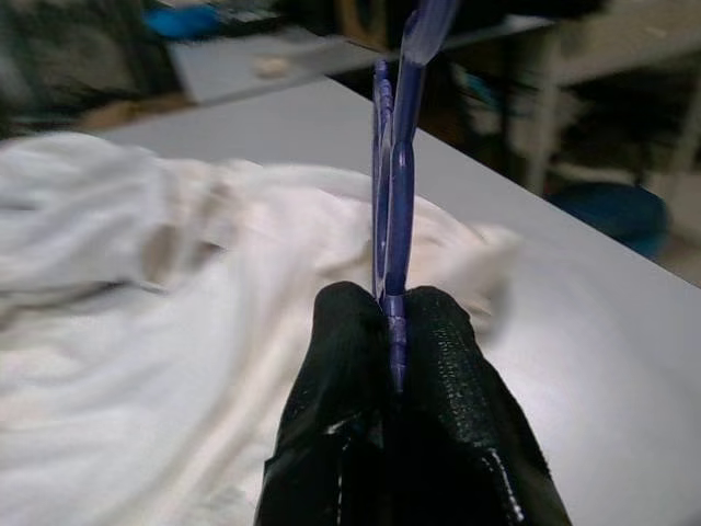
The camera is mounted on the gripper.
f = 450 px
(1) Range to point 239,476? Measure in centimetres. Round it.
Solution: around 18 cm
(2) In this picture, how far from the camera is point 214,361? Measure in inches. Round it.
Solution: around 8 in
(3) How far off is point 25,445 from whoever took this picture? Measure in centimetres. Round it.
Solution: around 20 cm
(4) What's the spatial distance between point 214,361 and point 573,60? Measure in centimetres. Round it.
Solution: around 97 cm
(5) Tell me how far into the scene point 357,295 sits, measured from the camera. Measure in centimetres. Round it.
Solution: around 8 cm
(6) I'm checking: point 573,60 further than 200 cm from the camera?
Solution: no
